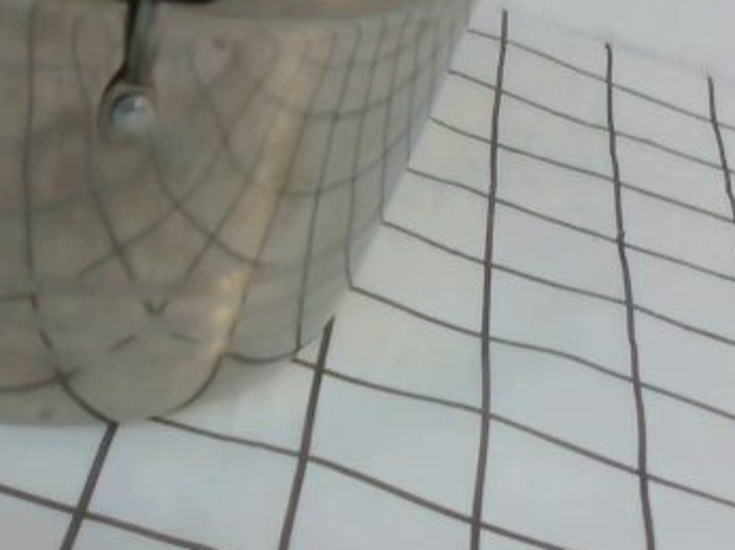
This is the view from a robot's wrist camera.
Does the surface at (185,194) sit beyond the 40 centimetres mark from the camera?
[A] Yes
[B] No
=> [B]
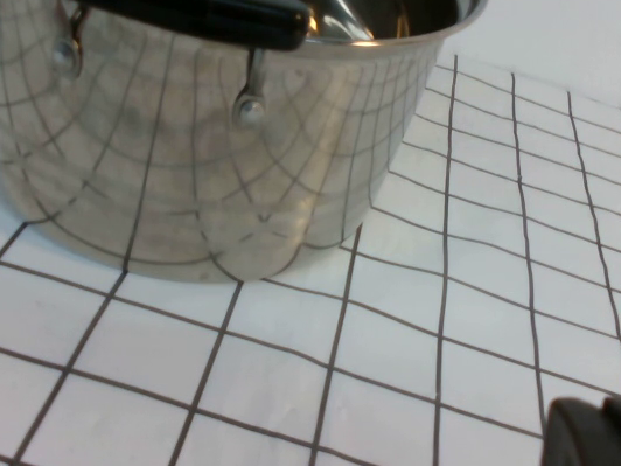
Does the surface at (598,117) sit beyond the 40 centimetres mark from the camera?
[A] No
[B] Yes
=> [B]
